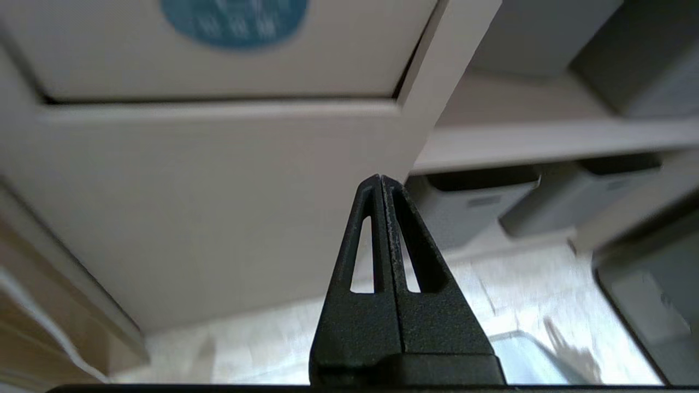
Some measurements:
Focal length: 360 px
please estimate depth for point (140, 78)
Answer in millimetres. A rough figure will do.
Approximately 251 millimeters.
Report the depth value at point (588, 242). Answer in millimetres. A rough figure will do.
About 1023 millimeters from the camera.
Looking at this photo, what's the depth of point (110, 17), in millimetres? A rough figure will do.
Its depth is about 210 millimeters.
